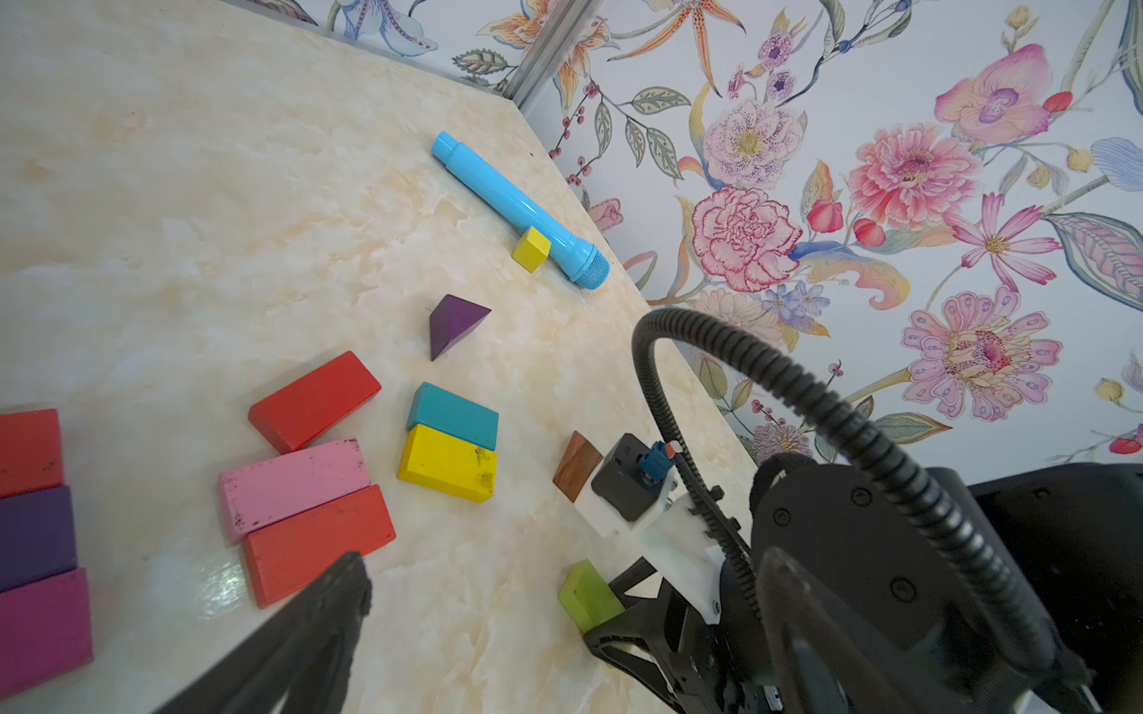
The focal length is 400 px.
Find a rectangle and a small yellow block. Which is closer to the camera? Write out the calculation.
Rectangle: pixel (291, 551), depth ≈ 18.4 cm
Small yellow block: pixel (446, 464), depth ≈ 25.4 cm
Compare the depths: 18.4 < 25.4
Answer: rectangle
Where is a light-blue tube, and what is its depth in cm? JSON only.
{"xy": [577, 256], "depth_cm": 46.6}
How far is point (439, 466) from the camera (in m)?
0.249
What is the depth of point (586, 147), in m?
0.676
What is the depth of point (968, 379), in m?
0.493
